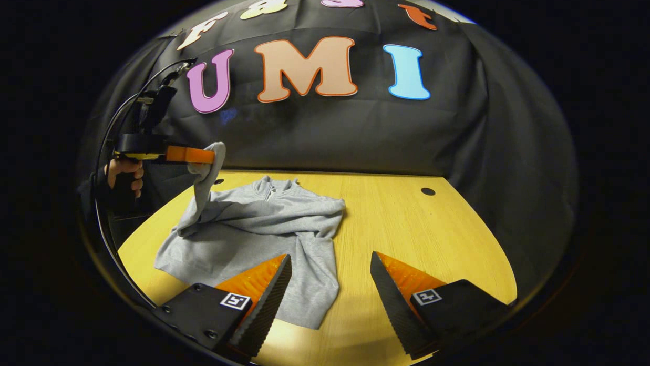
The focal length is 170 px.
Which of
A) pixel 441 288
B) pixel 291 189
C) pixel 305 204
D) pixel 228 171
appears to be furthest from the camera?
pixel 228 171

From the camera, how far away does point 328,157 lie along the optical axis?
2.189 ft

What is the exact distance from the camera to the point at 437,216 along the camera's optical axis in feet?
1.31

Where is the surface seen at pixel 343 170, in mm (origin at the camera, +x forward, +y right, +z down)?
(693, 76, -60)

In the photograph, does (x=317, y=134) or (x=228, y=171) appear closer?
(x=317, y=134)

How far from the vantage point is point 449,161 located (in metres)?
0.60

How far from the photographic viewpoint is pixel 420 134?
22.30 inches

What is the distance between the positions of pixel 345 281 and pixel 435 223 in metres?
0.30

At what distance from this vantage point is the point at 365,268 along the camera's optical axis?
278 millimetres

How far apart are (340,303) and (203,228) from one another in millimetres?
398

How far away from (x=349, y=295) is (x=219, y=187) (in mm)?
657

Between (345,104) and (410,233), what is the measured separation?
1.713 ft

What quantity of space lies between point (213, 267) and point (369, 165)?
25.45 inches

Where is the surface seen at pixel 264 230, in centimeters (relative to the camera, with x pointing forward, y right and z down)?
(36.4, -14.2, 12.6)

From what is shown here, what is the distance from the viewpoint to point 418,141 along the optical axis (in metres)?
0.58

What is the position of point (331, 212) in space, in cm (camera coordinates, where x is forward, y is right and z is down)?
(40.7, 1.7, 8.1)

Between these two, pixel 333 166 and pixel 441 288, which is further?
pixel 333 166

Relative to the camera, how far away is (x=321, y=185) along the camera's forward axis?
60.5cm

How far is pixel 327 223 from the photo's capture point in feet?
1.22

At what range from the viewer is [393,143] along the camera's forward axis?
0.60m

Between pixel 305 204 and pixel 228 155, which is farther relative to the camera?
pixel 228 155

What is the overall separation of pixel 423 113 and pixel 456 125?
0.589 ft

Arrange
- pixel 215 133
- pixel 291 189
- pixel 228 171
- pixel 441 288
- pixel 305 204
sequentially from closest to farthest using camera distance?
pixel 441 288 → pixel 305 204 → pixel 291 189 → pixel 215 133 → pixel 228 171
